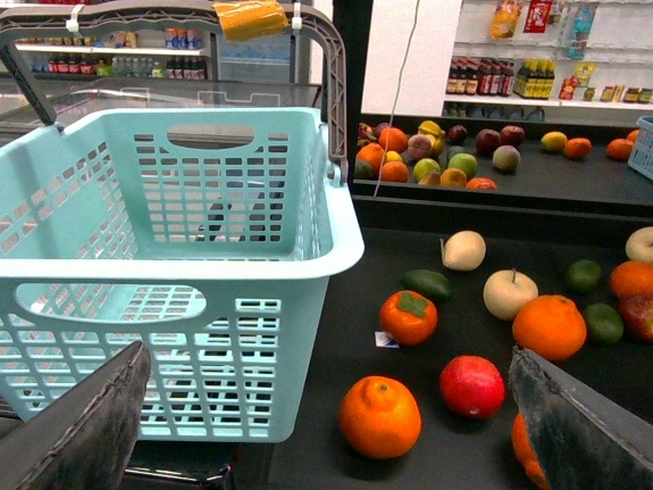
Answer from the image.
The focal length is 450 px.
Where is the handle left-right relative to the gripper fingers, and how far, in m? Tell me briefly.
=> About 0.101m left.
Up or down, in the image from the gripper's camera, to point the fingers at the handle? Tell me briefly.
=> Up.
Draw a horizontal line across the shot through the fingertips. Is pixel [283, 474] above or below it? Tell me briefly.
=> In the shot, pixel [283, 474] is below the fingertips.
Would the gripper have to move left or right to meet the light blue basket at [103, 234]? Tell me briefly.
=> Left for the light blue basket at [103, 234].
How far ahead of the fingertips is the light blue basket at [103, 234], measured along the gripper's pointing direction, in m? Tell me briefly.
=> Looks like 0.354m.
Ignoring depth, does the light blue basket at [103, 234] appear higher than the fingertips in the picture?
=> Yes.
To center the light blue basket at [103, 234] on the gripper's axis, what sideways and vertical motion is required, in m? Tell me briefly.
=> Move the gripper 0.204m left and 0.142m down.
